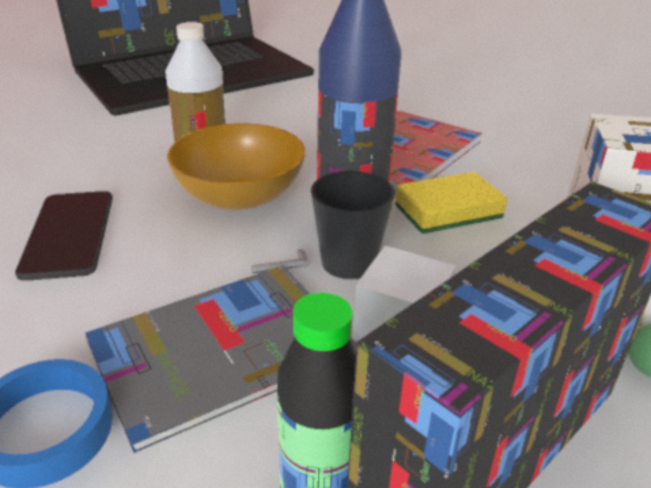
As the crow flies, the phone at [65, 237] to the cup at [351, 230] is 29.8 cm.
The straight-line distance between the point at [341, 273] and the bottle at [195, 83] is 29.6 cm.
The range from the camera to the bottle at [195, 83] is 70.1 cm.
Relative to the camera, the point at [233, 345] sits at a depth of 49.4 cm.
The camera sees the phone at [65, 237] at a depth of 61.7 cm.
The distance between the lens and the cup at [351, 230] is 54.4 cm.
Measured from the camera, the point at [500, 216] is 67.9 cm away.
